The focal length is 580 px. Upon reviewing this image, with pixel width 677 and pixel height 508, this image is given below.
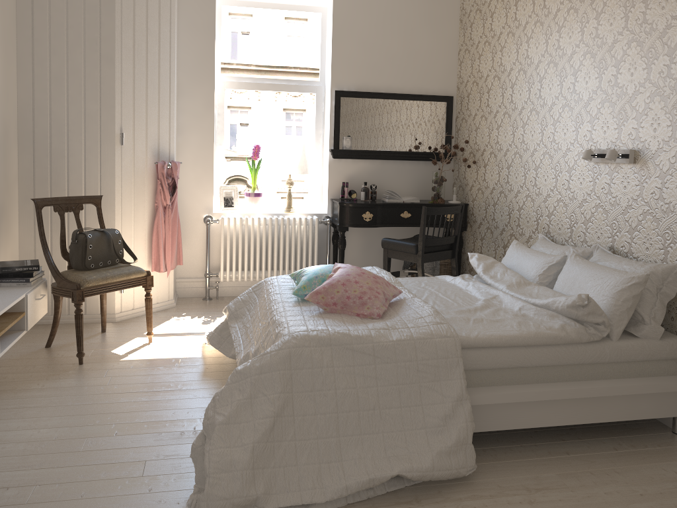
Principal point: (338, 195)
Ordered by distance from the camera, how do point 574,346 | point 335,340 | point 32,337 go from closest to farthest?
1. point 335,340
2. point 574,346
3. point 32,337

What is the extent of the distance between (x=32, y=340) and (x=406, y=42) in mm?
3594

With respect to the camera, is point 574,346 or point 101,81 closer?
point 574,346

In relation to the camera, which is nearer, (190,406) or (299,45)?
(190,406)

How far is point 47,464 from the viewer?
2.21m

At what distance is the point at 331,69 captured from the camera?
4880 millimetres

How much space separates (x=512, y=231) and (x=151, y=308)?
2487 millimetres

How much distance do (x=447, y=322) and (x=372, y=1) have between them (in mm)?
3313

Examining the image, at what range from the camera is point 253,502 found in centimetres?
190

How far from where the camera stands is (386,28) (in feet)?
16.2

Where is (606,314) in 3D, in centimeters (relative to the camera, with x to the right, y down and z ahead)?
(118, 52, 257)

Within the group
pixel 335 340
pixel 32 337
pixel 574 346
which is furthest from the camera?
pixel 32 337

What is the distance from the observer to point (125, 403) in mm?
2762

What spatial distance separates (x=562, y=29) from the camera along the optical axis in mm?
3553

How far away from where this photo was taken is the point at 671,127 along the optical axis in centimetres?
270

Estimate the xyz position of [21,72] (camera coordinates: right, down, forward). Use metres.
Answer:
(-2.07, -0.80, 3.81)

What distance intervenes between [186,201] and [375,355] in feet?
9.50

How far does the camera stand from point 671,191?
269 cm

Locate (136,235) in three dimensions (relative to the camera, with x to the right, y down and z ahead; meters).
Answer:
(-1.44, 0.28, 4.15)

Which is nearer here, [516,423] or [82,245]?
[516,423]

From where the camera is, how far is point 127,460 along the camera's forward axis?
2.25m

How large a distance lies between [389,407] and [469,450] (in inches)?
13.2

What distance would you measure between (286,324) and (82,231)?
1933 mm
